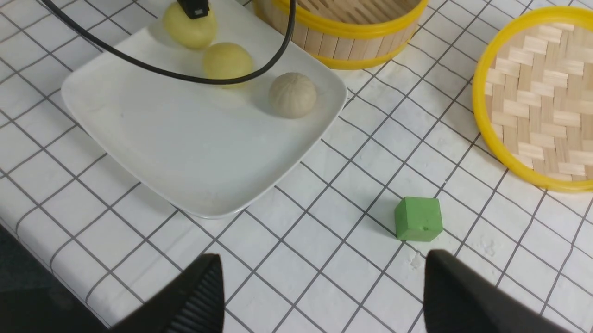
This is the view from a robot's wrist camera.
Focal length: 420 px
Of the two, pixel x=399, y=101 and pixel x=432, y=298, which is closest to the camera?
pixel x=432, y=298
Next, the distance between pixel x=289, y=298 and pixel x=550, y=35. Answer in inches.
17.0
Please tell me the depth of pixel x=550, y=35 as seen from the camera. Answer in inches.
19.8
